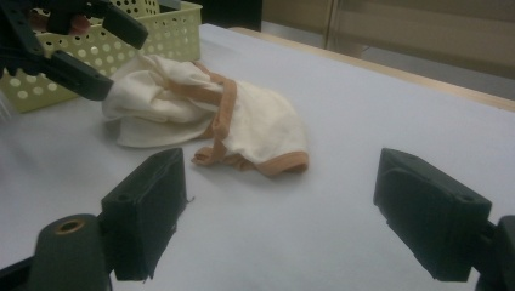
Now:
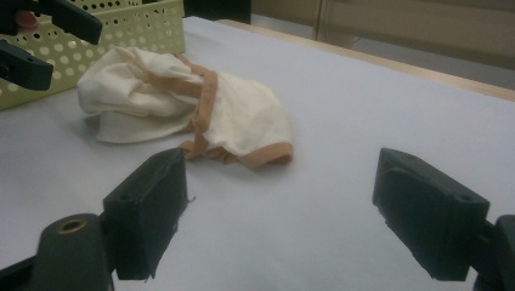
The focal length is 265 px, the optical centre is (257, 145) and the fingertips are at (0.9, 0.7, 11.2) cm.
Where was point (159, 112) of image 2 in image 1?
[178, 118]
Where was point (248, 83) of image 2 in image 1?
[265, 92]
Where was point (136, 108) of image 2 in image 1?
[156, 114]
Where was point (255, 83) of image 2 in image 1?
[271, 92]
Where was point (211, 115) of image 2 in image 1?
[230, 123]
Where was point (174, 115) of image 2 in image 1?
[192, 122]
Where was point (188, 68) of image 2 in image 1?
[208, 76]
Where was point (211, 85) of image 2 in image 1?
[231, 93]
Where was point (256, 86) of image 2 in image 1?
[273, 95]
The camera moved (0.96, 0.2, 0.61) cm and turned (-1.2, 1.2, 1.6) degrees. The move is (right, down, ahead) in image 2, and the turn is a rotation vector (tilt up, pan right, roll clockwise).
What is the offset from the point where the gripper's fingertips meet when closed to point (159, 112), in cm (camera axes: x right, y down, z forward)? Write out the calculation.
Match in image 1: (178, 118)
Lens distortion: small
With the camera's turn undone = (178, 118) rotated by (1.2, -1.2, -1.6) degrees = (171, 115)
Shift in x = 171 - 159 = 12 px
Pixels from centre = 171 - 257 = -86 px
Depth = (focal length × move right - pixels from centre × move ahead) / shift = (265 × 0.96 - (-86) × 0.61) / 12 = (254.4 - (-52.46)) / 12 = 306.86 / 12 = 25.6 cm
Right of the camera = (x - centre x) × depth / focal length = (159 - 257) × 25.6 / 265 = -9.5 cm
Down from the camera = (y - centre y) × depth / focal length = (112 - 145) × 25.6 / 265 = -3.2 cm
From the fingertips = (right, down, depth) - fingertips = (-9.5, -3.2, 25.6) - (0.9, 0.7, 11.2) = (-10.4, -3.9, 14.4) cm
Between the fingers? no
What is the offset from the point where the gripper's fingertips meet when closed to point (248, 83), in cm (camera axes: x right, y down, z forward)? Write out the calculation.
Match in image 1: (265, 92)
Lens distortion: small
With the camera's turn undone = (265, 92) rotated by (1.2, -1.2, -1.6) degrees = (258, 86)
Shift in x = 258 - 248 = 10 px
Pixels from centre = 258 - 257 = 1 px
Depth = (focal length × move right - pixels from centre × move ahead) / shift = (265 × 0.96 - 1 × 0.61) / 10 = (254.4 - 0.61) / 10 = 253.79 / 10 = 25.4 cm
Right of the camera = (x - centre x) × depth / focal length = (248 - 257) × 25.4 / 265 = -0.9 cm
Down from the camera = (y - centre y) × depth / focal length = (83 - 145) × 25.4 / 265 = -5.9 cm
From the fingertips = (right, down, depth) - fingertips = (-0.9, -5.9, 25.4) - (0.9, 0.7, 11.2) = (-1.8, -6.6, 14.2) cm
Between the fingers? no
